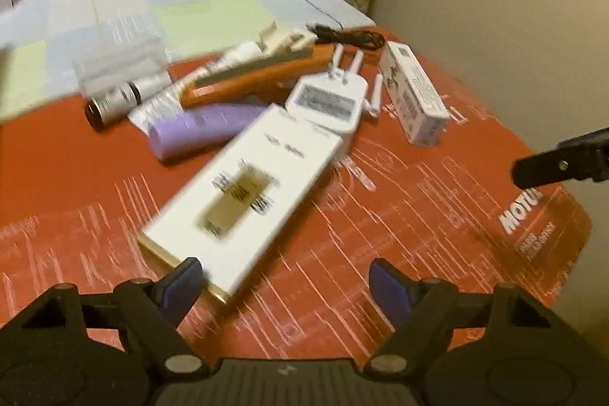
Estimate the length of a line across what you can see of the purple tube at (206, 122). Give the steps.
Real span ≈ 3.0 cm
Endpoints: (202, 107), (213, 144)
Apparent span = sqrt((213 - 202)^2 + (144 - 107)^2) = 39 px
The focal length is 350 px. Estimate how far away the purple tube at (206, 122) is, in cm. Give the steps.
Distance = focal length * real span / apparent span = 350 * 3.0 / 39 = 26.9 cm
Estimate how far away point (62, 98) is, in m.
0.281
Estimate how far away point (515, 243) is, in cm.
25.4
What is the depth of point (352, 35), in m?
0.383
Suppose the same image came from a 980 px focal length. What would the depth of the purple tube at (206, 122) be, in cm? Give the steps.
Distance = focal length * real span / apparent span = 980 * 3.0 / 39 = 75.4 cm
